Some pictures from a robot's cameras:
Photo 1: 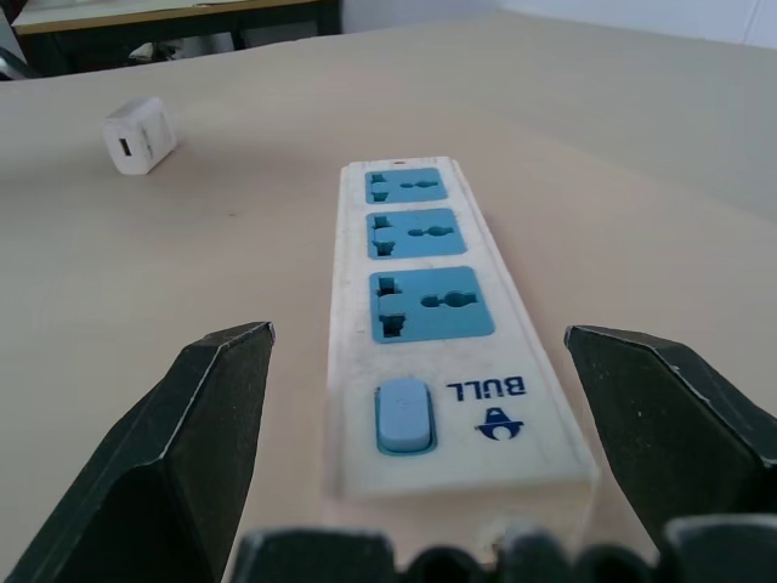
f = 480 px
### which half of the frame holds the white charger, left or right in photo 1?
left

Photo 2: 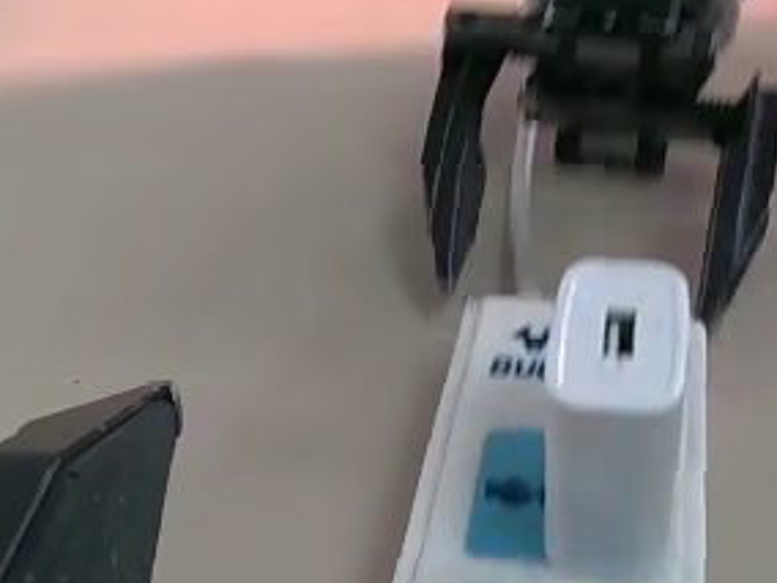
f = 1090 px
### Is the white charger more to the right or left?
right

